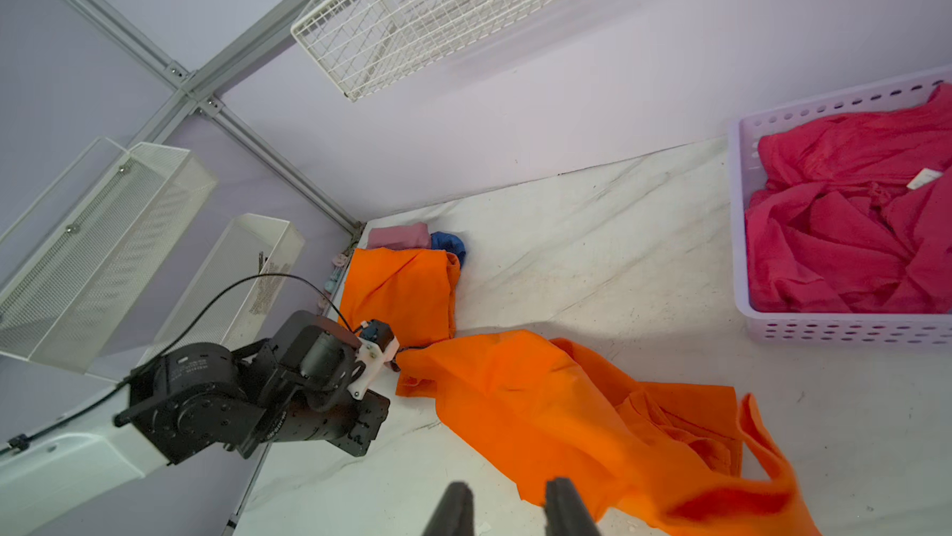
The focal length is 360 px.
- the cloth at x=860, y=244 approach depth from the gripper tips: 28.1 cm
- the cloth at x=860, y=244 lateral side relative to the gripper: right
- required lateral move for the white perforated basket at x=910, y=336: right
- the white perforated basket at x=910, y=336 approach-axis distance ahead of gripper: 20.0 cm
